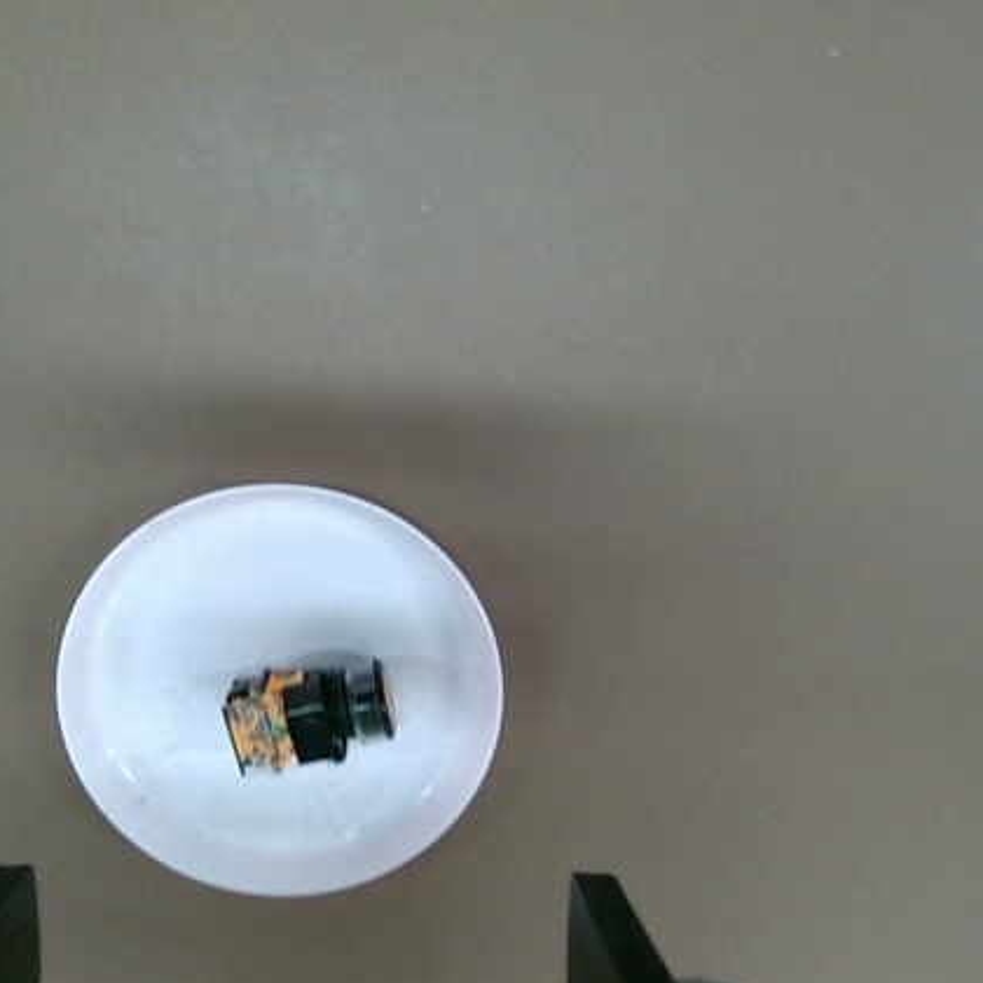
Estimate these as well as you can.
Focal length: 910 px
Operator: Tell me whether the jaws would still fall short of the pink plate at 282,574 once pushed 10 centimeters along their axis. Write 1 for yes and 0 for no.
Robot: 1
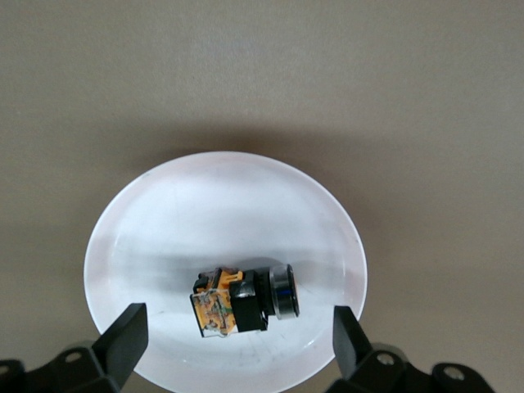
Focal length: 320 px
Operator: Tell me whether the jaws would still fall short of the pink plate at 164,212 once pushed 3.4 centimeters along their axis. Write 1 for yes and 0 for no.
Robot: 1
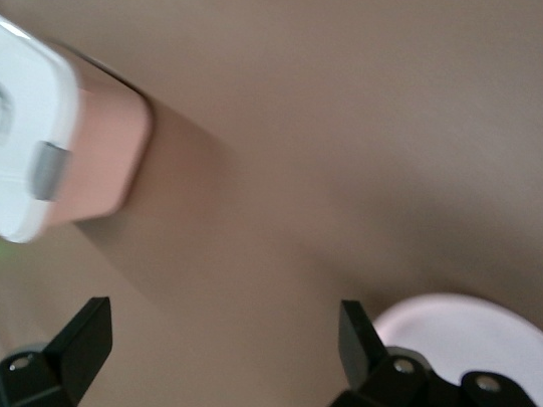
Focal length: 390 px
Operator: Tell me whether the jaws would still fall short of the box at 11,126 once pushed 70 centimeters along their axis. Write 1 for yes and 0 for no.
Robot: 0
